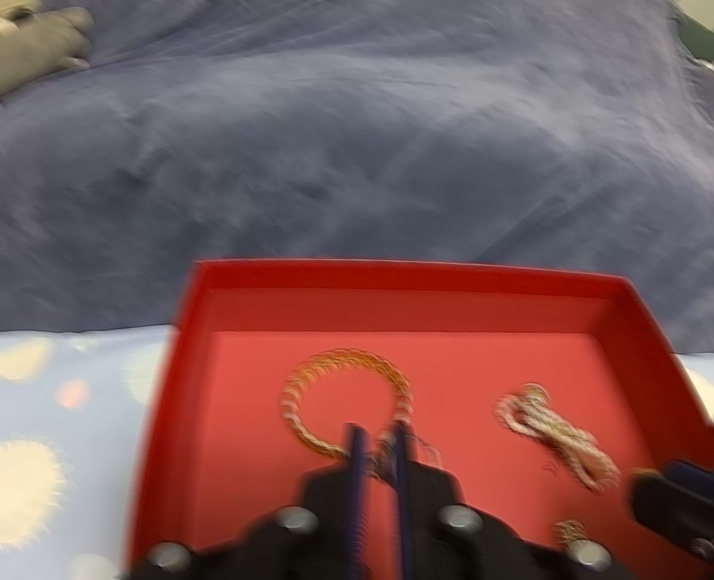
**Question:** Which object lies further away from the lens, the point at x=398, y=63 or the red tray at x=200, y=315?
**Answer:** the point at x=398, y=63

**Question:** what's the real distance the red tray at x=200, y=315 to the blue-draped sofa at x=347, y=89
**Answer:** 51.3 cm

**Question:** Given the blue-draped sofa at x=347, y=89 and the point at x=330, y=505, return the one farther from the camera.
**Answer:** the blue-draped sofa at x=347, y=89

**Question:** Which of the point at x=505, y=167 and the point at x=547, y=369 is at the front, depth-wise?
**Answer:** the point at x=547, y=369

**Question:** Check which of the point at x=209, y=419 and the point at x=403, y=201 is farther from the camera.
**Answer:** the point at x=403, y=201

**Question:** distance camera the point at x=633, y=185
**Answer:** 59.6 cm

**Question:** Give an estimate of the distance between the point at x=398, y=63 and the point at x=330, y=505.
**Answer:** 81.4 cm

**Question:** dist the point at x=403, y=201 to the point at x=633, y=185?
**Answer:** 41.8 cm

